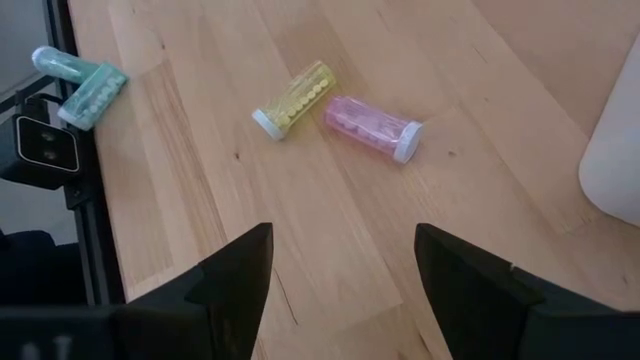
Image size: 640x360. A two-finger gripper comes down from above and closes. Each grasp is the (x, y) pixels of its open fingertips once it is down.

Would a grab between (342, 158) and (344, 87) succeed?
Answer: Yes

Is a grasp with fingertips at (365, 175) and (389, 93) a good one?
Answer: Yes

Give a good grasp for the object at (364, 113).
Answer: [[354, 156], [387, 103]]

